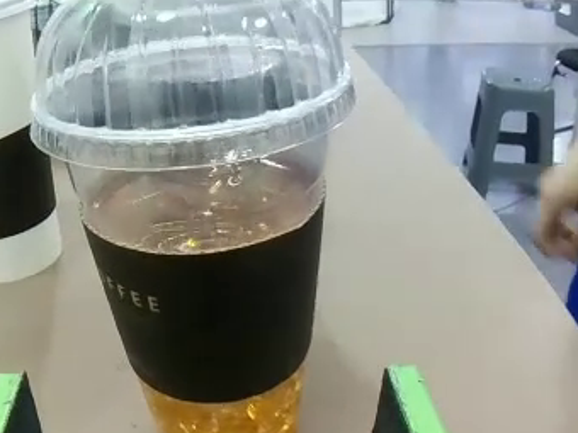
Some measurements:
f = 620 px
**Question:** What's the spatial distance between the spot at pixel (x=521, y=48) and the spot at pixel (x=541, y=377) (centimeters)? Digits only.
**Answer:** 441.0

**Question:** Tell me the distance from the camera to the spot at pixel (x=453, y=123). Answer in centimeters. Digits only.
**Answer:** 287.3

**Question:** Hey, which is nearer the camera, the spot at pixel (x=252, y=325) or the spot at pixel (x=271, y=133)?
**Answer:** spot at pixel (x=271, y=133)

